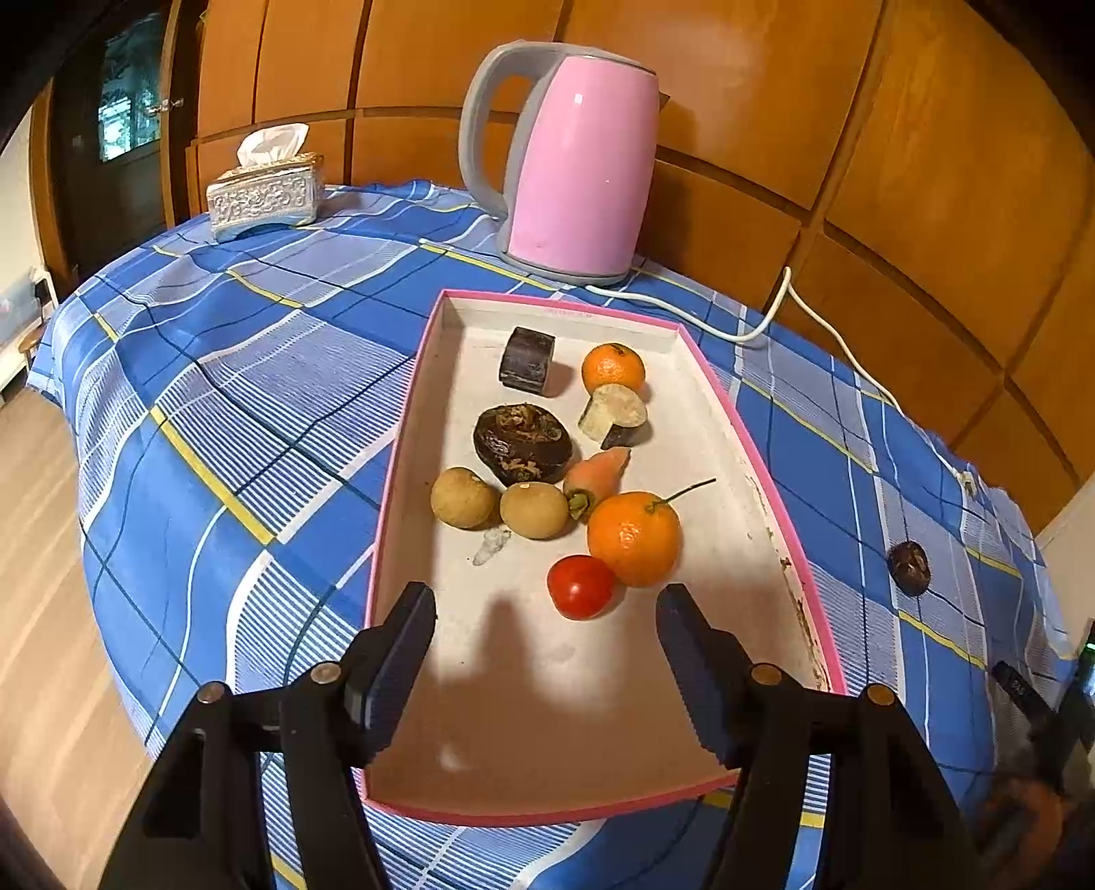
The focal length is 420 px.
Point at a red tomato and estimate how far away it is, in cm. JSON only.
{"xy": [582, 587], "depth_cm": 15.4}
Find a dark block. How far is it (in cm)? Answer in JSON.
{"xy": [527, 358], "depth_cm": 23.5}
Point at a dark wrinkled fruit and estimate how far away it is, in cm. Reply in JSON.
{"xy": [524, 443], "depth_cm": 19.3}
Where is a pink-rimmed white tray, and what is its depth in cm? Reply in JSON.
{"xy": [767, 480], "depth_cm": 20.6}
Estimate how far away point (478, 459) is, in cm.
21.4
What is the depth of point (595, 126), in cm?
26.6
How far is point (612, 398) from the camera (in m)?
0.230
